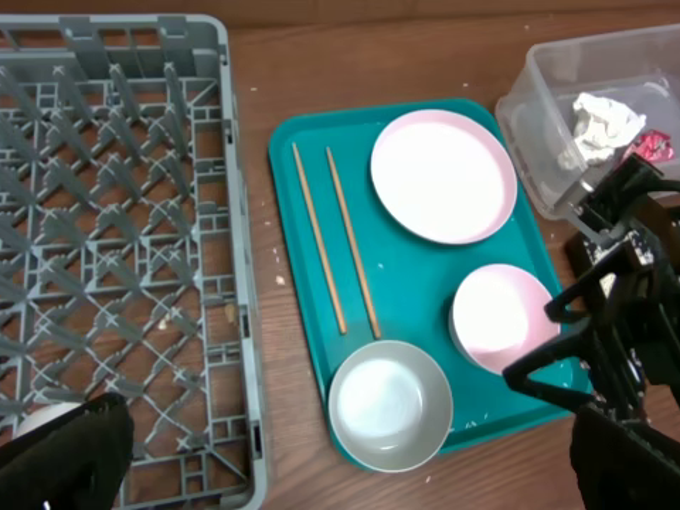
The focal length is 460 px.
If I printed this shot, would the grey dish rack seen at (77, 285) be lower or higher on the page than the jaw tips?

Higher.

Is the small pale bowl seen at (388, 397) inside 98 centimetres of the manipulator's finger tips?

Yes.

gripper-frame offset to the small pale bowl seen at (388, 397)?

4 centimetres right; 27 centimetres down; 29 centimetres forward.

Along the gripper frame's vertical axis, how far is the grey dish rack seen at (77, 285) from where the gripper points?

15 centimetres down.

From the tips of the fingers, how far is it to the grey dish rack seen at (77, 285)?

43 centimetres.

